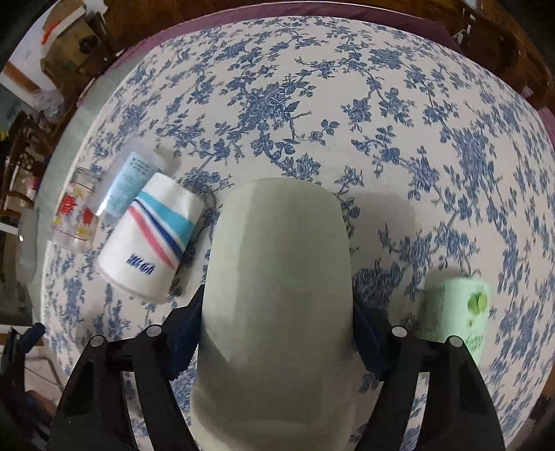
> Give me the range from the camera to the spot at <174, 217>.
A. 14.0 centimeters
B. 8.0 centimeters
A
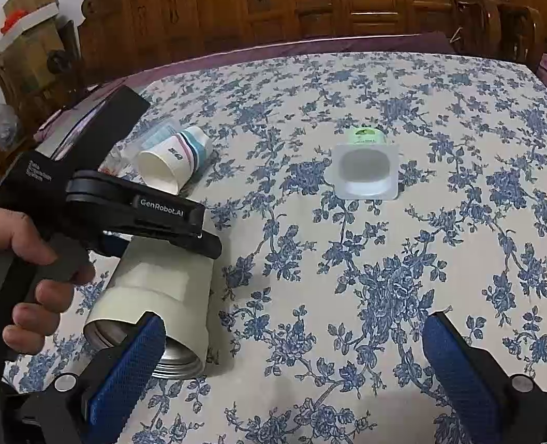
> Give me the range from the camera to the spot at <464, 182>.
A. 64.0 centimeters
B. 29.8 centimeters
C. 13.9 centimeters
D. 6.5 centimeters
B
